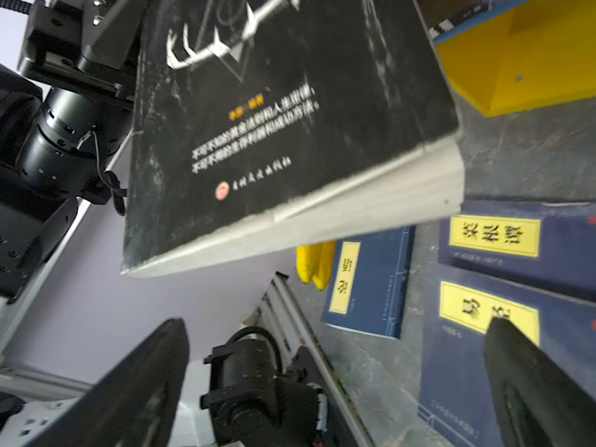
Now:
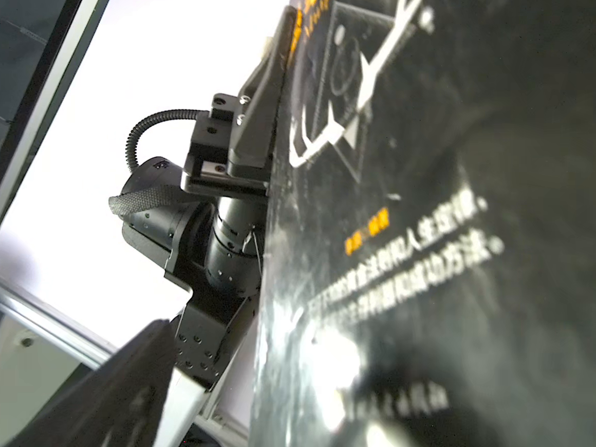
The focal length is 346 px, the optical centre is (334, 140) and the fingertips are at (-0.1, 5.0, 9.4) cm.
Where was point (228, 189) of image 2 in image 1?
[74, 84]
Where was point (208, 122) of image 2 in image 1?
[51, 13]
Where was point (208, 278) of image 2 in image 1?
[22, 178]
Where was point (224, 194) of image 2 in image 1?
[68, 88]
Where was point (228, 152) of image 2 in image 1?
[81, 48]
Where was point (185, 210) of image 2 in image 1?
[0, 101]
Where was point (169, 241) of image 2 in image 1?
out of view
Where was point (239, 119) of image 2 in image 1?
[96, 19]
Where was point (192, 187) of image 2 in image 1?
[32, 74]
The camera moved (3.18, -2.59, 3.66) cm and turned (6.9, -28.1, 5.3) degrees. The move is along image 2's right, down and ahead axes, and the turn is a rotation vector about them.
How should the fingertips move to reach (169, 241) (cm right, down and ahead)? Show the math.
Match in image 1: out of view, so can't triangulate
Depth by eye ~ 26.4 cm
Right of the camera ~ -12.6 cm
Down from the camera ~ 7.2 cm
From the fingertips = (right, down, depth) - fingertips = (-12.6, 7.2, 26.4) - (-0.1, 5.0, 9.4) = (-12.5, 2.2, 17.0) cm
Between the fingers? no
